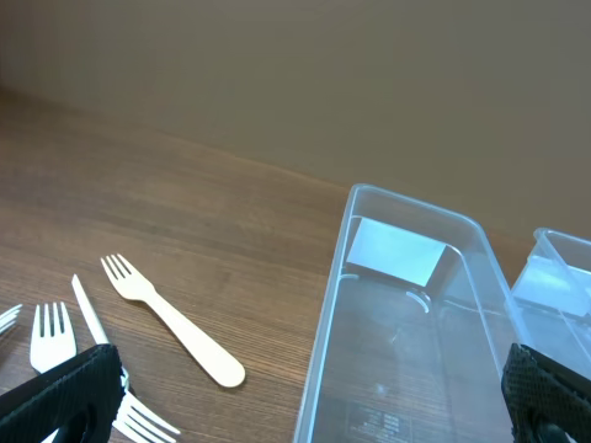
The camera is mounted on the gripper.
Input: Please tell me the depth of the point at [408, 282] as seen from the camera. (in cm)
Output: approx. 42.7 centimeters
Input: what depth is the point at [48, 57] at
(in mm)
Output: approx. 611 millimeters
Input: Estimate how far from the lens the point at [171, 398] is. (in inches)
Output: approx. 10.5 inches
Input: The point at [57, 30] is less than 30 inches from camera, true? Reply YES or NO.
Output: YES
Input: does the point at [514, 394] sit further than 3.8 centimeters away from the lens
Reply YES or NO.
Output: YES
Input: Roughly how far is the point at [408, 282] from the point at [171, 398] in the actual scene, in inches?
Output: approx. 10.4 inches
